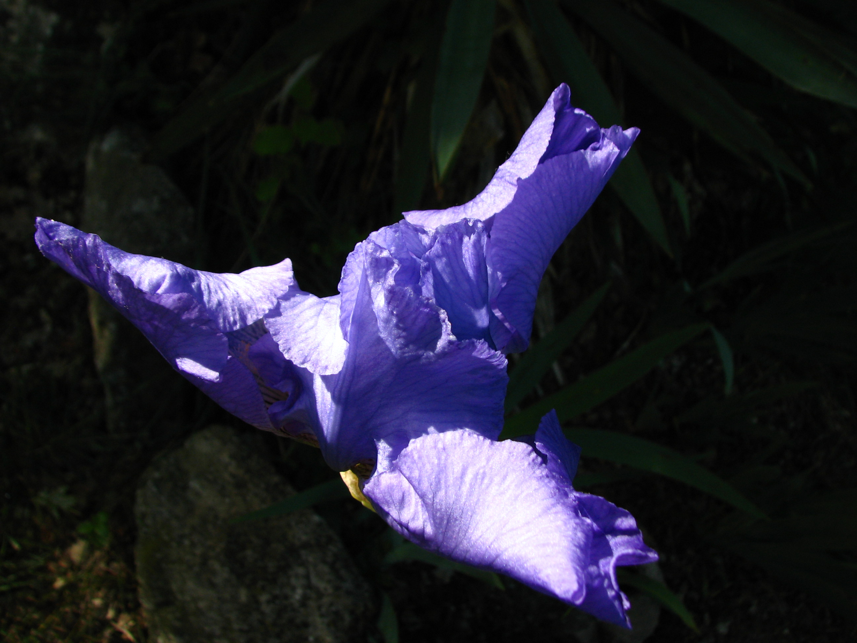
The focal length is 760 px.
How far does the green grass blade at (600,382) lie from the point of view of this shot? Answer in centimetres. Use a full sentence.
Seen from the camera, the green grass blade at (600,382) lies at a depth of 23.8 centimetres.
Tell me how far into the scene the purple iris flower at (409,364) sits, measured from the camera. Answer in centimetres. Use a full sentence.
From where the picture was taken, the purple iris flower at (409,364) is about 13.7 centimetres away.
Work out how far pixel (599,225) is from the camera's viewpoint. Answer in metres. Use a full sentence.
Relative to the camera, pixel (599,225) sits at a depth of 0.329 metres.
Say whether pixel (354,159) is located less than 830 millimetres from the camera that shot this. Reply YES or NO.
YES
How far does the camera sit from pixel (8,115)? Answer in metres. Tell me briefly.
Looking through the camera, pixel (8,115) is about 0.329 metres away.
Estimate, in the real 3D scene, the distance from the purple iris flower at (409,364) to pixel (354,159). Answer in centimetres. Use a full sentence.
The distance from the purple iris flower at (409,364) to pixel (354,159) is 21.4 centimetres.
